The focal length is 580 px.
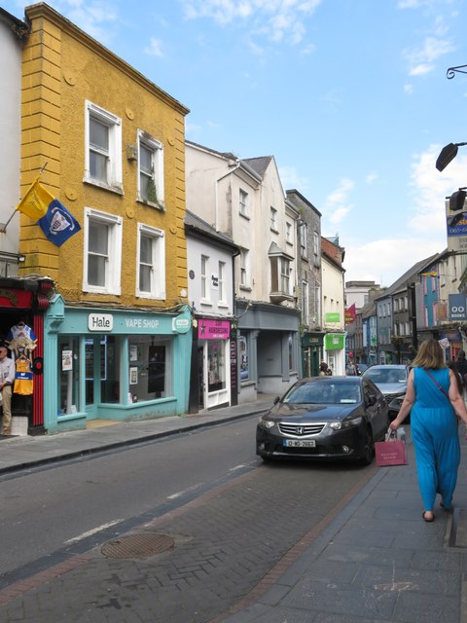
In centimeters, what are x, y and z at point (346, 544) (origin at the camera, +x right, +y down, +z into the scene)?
(98, 201, 502)

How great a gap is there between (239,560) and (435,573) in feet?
5.35

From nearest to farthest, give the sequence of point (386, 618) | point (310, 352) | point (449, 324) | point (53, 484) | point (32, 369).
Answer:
point (386, 618) → point (53, 484) → point (32, 369) → point (310, 352) → point (449, 324)

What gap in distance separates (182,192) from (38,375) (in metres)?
8.63

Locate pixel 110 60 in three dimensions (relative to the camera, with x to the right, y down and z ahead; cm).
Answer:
(-328, -667, 1546)

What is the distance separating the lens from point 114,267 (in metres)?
15.3

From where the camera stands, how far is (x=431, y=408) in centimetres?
575

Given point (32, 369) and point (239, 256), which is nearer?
point (32, 369)

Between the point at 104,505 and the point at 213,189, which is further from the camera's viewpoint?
the point at 213,189

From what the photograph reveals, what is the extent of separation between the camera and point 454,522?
18.0ft

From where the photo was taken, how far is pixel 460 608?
3.64 meters

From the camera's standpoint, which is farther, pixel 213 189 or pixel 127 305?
pixel 213 189

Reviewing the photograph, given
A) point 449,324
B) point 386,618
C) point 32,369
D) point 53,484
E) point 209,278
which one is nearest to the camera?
point 386,618

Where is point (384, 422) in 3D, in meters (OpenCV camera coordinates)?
(2.94, 2.16, 11.27)

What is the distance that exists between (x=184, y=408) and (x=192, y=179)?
10.4 m

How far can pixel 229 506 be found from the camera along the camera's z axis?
6.85 meters

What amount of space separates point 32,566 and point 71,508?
197 centimetres

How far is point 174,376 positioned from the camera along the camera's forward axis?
18125mm

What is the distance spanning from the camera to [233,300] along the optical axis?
902 inches

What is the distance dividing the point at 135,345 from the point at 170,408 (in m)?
2.52

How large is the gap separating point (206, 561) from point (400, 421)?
8.17 ft

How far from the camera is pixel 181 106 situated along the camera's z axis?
18781 mm

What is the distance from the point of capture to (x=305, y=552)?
486 centimetres
